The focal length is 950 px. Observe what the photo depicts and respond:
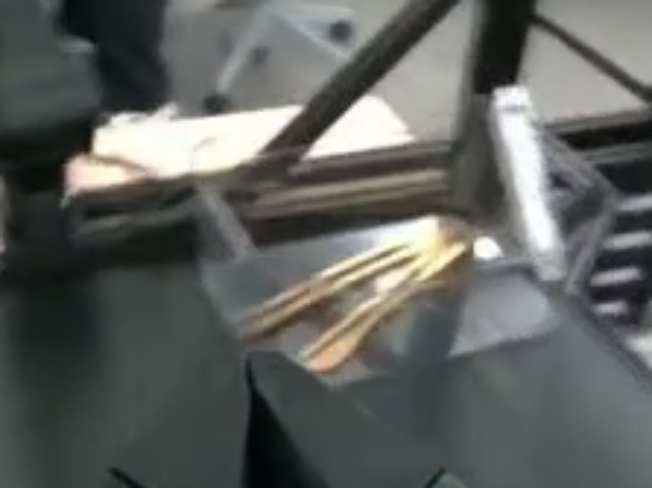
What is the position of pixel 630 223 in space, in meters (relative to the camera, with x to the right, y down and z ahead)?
(0.266, -0.019, 0.913)

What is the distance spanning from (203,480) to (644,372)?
2.129 feet

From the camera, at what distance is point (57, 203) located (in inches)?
26.86

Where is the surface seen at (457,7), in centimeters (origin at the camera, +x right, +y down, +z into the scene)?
(9.3, -17.5, 72.3)

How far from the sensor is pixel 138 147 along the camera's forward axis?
0.80m

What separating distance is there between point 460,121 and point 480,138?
0.86 inches

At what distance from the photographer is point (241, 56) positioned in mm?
2822

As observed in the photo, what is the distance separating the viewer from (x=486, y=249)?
2.516 feet

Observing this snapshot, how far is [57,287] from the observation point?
67.3cm

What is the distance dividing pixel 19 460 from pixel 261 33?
246.5 centimetres

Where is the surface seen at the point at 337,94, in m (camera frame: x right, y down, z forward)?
(0.005, -0.111, 0.719)

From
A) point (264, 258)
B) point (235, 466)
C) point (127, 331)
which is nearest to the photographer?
point (235, 466)

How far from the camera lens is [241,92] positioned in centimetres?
271.3

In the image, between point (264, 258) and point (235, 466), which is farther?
point (264, 258)

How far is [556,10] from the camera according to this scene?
11.599 feet

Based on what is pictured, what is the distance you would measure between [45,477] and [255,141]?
0.38 meters

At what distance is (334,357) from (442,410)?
3.01 inches

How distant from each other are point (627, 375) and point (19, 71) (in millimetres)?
453

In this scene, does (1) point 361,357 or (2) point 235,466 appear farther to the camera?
(1) point 361,357

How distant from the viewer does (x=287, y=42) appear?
2971mm

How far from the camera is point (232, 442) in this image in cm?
8.0

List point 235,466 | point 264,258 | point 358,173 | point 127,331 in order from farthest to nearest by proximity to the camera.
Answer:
point 358,173 > point 264,258 > point 127,331 > point 235,466

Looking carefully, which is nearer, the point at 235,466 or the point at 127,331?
the point at 235,466
